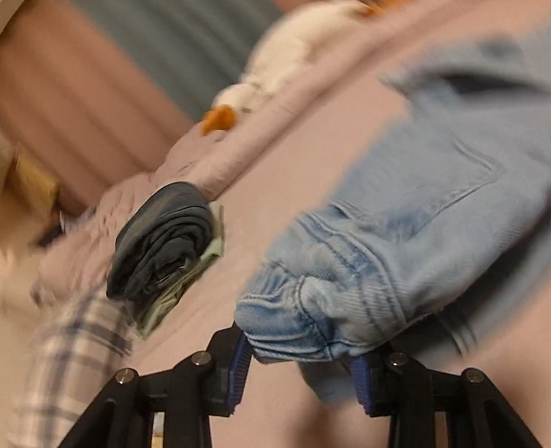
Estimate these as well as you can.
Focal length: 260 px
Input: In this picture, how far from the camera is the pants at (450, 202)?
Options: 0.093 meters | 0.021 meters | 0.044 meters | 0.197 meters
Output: 0.093 meters
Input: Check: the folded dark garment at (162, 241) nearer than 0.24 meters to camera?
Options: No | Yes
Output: No
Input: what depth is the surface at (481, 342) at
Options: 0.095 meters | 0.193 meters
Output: 0.095 meters
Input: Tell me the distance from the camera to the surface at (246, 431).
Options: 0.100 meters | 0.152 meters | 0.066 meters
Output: 0.152 meters
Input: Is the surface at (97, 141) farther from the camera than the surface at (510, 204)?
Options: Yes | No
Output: Yes
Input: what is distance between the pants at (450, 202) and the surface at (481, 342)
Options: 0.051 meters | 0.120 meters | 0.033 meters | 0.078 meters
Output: 0.078 meters
